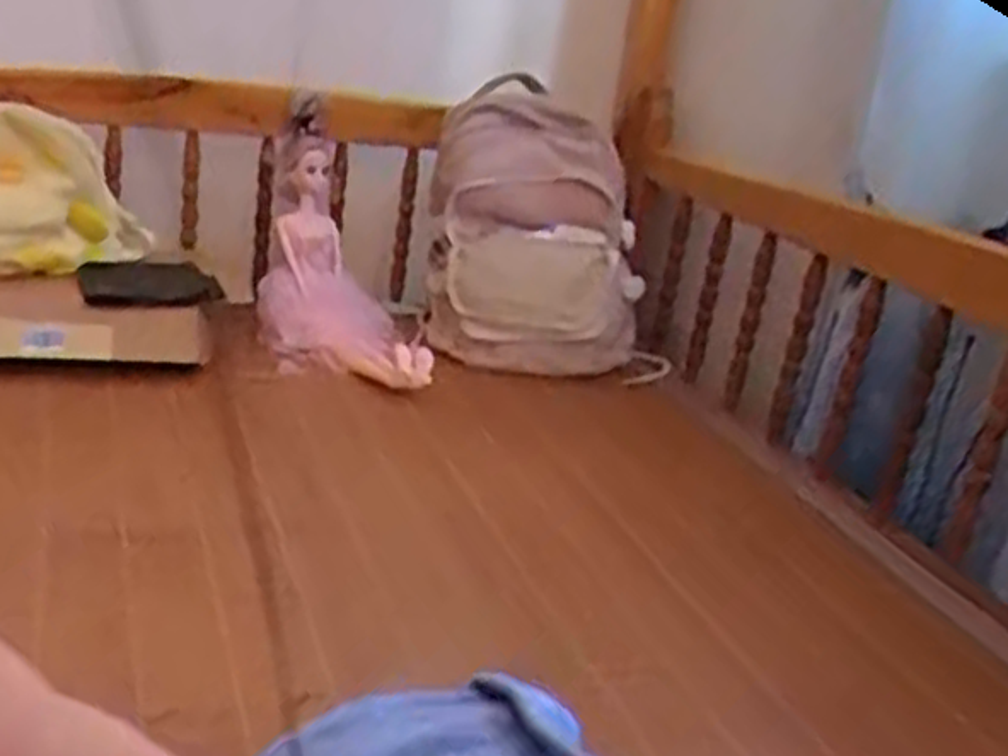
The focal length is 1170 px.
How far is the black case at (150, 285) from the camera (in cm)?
147.5
